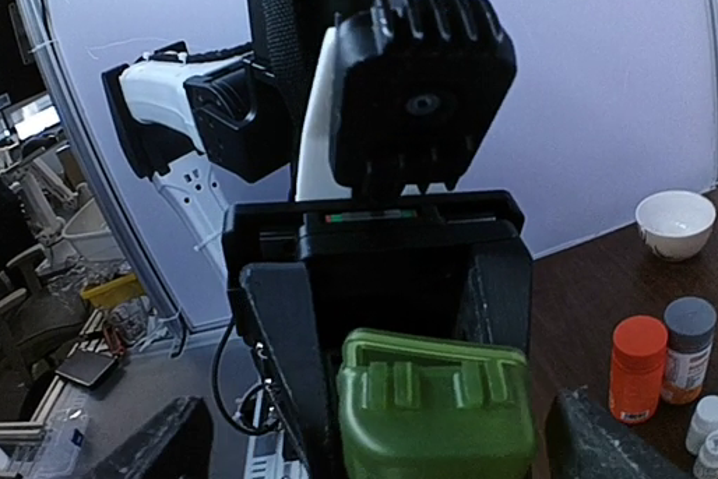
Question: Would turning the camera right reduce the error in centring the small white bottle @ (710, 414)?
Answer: yes

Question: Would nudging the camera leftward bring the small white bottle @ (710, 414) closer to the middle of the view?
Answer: no

